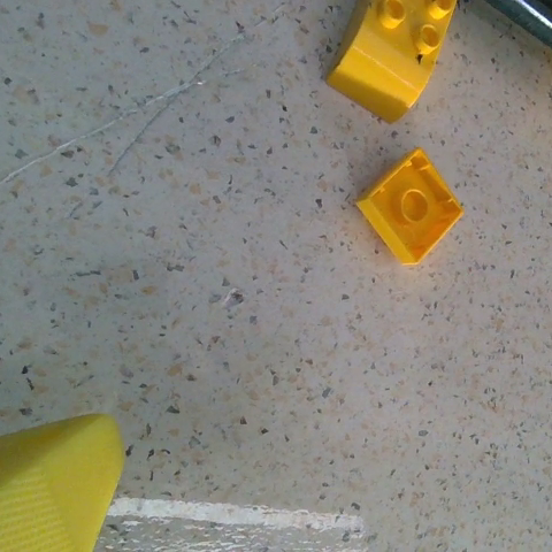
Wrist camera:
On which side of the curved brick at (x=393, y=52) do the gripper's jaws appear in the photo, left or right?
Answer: left
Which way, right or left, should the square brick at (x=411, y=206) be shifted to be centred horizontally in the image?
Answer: left
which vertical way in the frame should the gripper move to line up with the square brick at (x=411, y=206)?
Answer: up
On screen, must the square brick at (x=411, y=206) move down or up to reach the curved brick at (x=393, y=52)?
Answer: up
